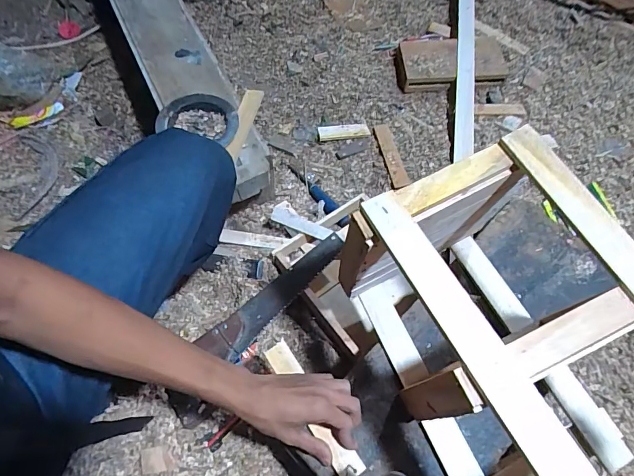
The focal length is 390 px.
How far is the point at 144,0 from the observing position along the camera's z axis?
76.4 cm

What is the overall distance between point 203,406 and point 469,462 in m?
0.357

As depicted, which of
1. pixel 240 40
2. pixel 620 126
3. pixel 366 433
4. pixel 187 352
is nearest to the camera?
pixel 187 352

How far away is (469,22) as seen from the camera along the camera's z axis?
97.9 cm

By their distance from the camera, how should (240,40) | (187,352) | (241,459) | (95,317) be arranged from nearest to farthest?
1. (95,317)
2. (187,352)
3. (241,459)
4. (240,40)

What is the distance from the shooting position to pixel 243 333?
0.599 m

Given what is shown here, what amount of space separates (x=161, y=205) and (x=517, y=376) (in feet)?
1.257

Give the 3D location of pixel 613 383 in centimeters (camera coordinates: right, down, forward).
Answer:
(45.1, 22.1, 59.4)

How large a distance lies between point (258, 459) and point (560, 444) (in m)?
0.411

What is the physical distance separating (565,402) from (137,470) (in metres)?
0.572

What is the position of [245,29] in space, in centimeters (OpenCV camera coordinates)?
(-18.3, -53.3, 99.8)

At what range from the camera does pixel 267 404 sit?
16.23 inches

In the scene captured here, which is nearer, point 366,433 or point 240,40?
point 366,433

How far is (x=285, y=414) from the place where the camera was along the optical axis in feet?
1.354

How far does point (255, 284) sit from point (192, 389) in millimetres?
289

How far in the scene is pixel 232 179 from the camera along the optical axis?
20.01 inches

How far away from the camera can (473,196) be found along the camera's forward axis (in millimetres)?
392

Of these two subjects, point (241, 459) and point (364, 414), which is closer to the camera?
point (364, 414)

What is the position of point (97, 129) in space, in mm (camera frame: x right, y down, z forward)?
(-457, -225, 814)

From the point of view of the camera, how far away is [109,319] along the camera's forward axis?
0.334 metres

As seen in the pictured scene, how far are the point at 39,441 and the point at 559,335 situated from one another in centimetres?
45.1

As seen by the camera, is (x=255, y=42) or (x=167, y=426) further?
(x=255, y=42)

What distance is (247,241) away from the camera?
68.3cm
